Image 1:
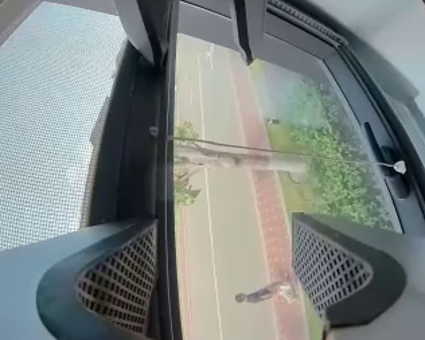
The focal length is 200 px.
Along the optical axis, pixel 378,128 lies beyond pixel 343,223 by 0.28 metres.
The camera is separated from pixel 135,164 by 0.12 metres.
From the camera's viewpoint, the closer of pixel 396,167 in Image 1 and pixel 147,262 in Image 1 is pixel 147,262 in Image 1.
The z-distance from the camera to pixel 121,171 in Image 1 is 0.12 metres.
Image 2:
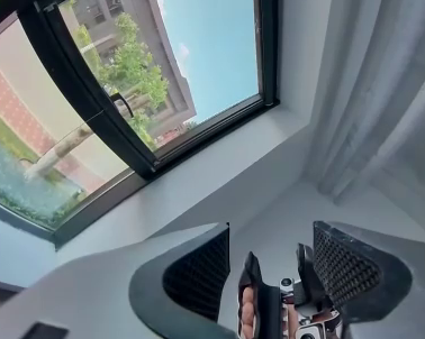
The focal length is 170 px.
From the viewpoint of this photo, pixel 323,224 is 0.09 metres away.
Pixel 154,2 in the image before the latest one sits 0.11 metres from the camera.
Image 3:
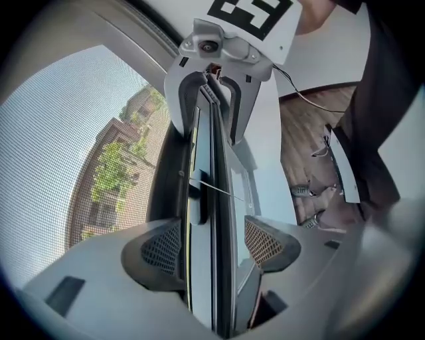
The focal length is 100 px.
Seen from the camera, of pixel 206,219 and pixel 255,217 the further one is pixel 206,219.
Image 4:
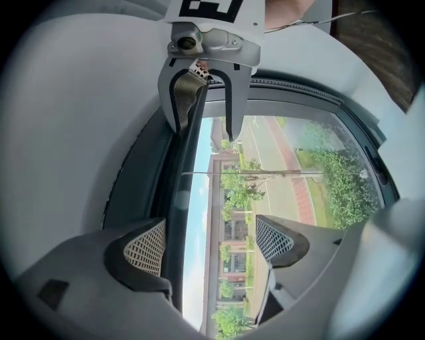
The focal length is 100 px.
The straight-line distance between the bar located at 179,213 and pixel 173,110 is 0.13 metres.
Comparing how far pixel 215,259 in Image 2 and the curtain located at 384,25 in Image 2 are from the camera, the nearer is pixel 215,259 in Image 2.
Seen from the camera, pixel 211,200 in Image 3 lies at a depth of 0.19 metres.
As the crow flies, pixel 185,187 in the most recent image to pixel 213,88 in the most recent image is 0.38 metres.
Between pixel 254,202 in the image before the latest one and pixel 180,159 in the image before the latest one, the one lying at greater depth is pixel 254,202 in the image before the latest one.
